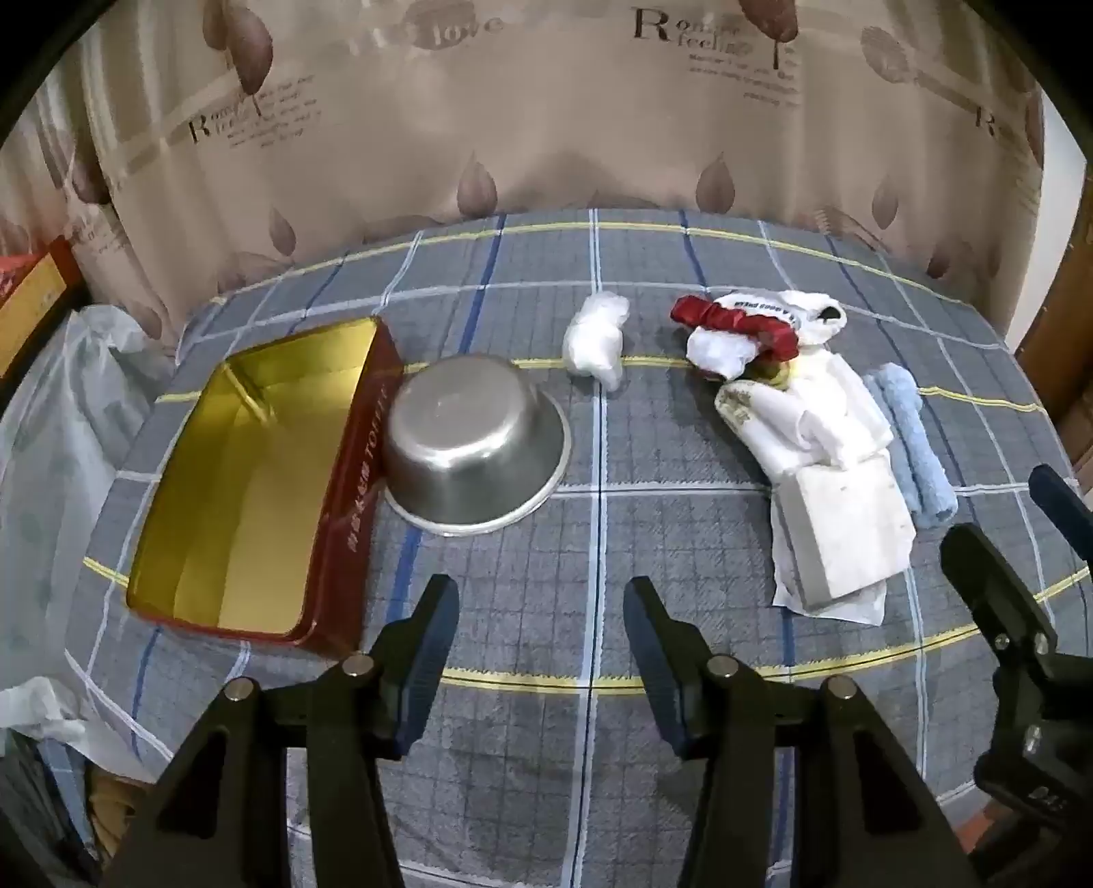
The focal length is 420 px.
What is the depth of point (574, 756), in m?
0.161
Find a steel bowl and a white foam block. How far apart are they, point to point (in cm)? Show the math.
Steel bowl: pixel (476, 445), depth: about 21.9 cm
White foam block: pixel (848, 519), depth: about 16.8 cm
Gap in the image plane: about 19.2 cm
Depth gap = 21.9 - 16.8 = 5.1 cm
Total distance = sqrt(gap in the image plane^2 + depth gap^2) = sqrt(19.2^2 + 5.1^2) = 19.9 cm
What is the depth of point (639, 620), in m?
0.098
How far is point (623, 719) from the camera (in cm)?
16.9
